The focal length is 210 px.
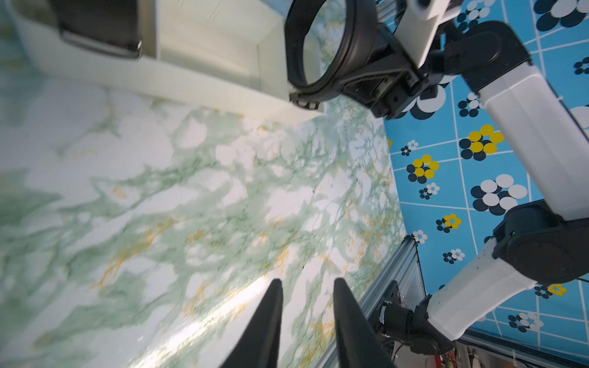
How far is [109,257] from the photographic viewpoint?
18.0cm

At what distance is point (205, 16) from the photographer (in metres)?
0.247

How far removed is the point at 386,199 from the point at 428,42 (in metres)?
0.490

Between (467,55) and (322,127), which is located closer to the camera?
(467,55)

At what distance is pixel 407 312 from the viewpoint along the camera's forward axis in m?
0.458

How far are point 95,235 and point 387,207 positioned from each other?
2.082 ft

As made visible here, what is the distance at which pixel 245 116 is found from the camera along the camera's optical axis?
0.297 metres

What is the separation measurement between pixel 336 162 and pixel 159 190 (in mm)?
332

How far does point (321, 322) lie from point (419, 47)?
1.343 ft

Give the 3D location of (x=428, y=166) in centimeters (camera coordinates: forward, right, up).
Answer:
(65.4, 39.3, 1.9)

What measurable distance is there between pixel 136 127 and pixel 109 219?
8.4 centimetres

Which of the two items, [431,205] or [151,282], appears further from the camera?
[431,205]

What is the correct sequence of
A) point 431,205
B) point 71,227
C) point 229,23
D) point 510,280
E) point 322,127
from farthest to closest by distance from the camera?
point 431,205, point 322,127, point 510,280, point 229,23, point 71,227

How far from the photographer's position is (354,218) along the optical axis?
0.485 meters

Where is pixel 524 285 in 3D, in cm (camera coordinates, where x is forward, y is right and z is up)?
(28.7, 30.7, -14.8)

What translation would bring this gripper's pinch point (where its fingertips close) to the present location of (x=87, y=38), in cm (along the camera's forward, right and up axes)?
(2.9, -13.2, 12.7)

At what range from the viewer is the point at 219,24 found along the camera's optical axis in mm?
260

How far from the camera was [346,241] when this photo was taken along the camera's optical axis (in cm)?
45.0

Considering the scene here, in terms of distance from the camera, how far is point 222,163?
0.264 metres

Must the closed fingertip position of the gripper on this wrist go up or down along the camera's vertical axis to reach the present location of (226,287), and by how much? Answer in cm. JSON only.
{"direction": "down", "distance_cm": 8.0}

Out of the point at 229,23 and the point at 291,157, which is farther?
the point at 291,157

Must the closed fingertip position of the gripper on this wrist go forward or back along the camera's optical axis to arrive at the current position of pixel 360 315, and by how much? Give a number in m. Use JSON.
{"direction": "back", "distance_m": 0.024}

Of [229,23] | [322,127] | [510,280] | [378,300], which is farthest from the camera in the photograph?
[378,300]

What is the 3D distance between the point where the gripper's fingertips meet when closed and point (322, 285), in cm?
31.9

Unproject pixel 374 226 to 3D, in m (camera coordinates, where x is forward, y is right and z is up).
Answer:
(0.557, 0.190, -0.135)

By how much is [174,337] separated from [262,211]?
0.511 feet

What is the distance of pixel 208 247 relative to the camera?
0.241m
